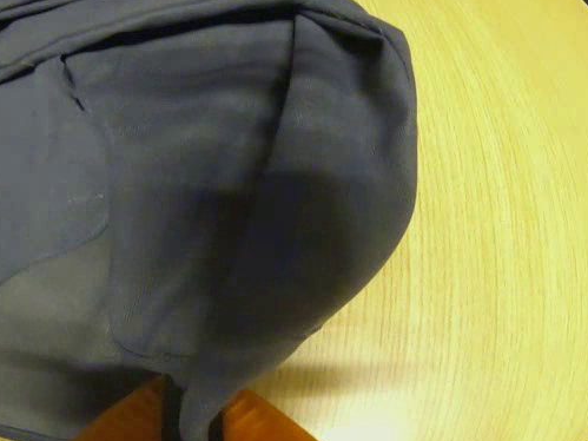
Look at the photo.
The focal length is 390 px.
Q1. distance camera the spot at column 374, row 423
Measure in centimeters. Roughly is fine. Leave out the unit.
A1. 14

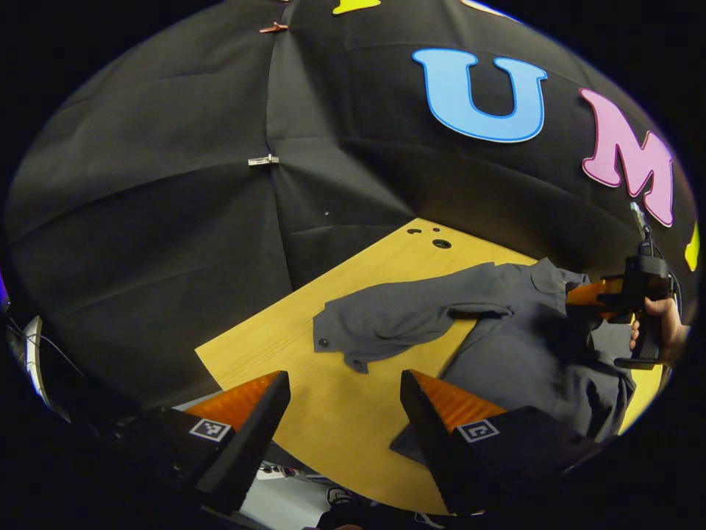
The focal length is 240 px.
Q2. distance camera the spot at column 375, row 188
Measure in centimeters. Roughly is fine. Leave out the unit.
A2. 75

